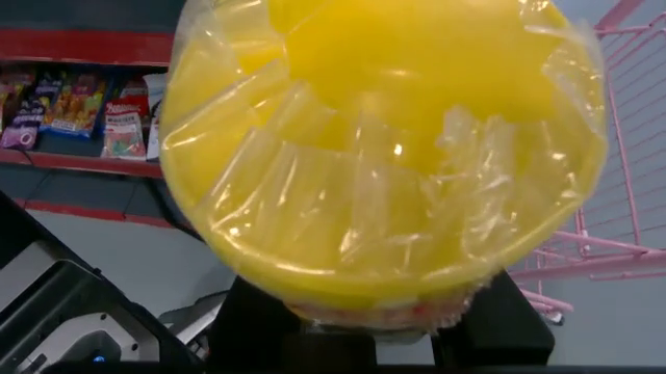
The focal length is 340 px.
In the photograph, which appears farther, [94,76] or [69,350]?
[94,76]

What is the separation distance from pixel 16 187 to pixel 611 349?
7.318 ft

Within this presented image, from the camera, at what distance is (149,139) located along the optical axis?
0.85 m

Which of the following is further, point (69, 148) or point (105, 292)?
point (69, 148)

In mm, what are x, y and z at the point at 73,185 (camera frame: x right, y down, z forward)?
(-1010, -17, 1330)

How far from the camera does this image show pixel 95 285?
45.4 cm

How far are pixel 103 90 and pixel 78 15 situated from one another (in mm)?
549

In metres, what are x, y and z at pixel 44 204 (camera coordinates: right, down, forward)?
(-1.125, 0.056, 1.331)

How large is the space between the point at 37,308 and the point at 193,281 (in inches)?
31.22

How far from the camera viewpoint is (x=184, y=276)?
121.1 centimetres

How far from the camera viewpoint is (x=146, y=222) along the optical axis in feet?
4.18

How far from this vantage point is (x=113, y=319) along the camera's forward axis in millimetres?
428

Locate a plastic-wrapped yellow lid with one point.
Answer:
[385,135]

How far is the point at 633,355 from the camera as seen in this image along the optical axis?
1046 millimetres

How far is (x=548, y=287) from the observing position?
112.1cm

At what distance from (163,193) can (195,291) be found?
1.226 ft

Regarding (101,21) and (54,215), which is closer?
(101,21)

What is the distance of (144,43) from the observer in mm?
416
